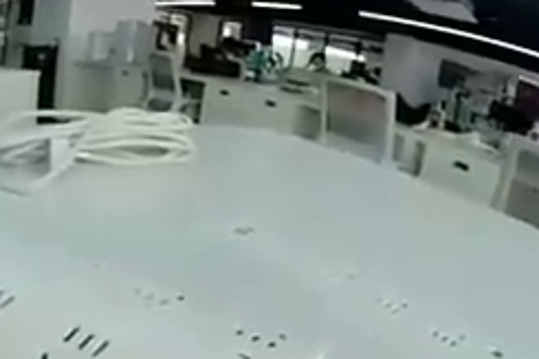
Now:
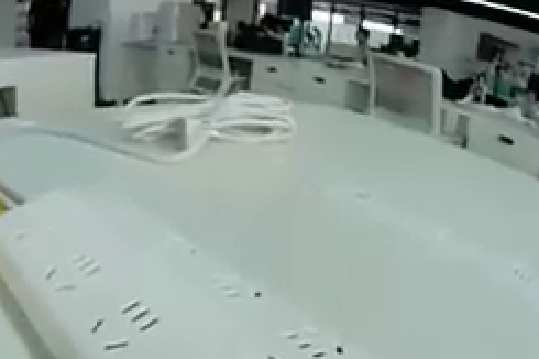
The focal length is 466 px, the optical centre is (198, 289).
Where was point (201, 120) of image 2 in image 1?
[70, 140]
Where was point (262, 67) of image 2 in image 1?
[215, 90]
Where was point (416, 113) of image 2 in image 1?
[370, 139]
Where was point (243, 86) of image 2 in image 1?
[189, 109]
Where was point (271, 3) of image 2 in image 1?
[235, 27]
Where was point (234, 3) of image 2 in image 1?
[198, 26]
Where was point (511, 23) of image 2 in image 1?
[473, 50]
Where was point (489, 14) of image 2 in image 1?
[451, 41]
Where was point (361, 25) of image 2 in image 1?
[322, 50]
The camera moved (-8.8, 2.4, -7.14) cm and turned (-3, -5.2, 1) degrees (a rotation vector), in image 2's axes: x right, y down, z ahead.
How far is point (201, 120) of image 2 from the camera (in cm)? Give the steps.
In image 1: (70, 140)
Lens distortion: too large to triangulate
Estimated depth ≈ 49.3 cm
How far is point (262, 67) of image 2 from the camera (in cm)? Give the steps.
In image 1: (215, 90)
Lens distortion: too large to triangulate
Estimated depth ≈ 289.4 cm
